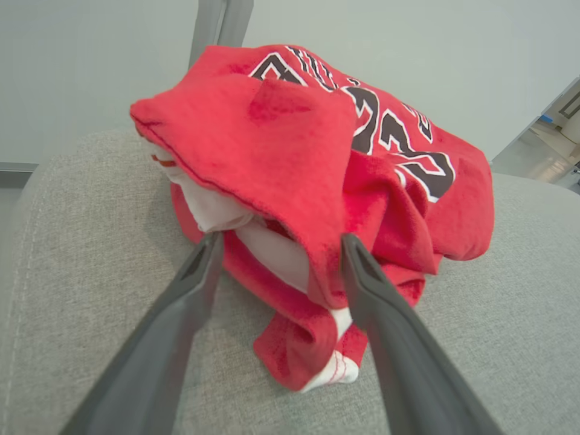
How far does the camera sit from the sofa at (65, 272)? Maybe 15 centimeters.
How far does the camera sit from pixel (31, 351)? Maybe 12 centimeters.
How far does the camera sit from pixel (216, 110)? Maybe 14 centimeters.
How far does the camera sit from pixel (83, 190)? Maybe 19 centimeters.
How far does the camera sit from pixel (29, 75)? Maybe 41 centimeters.
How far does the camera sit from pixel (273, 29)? Maybe 50 centimeters.
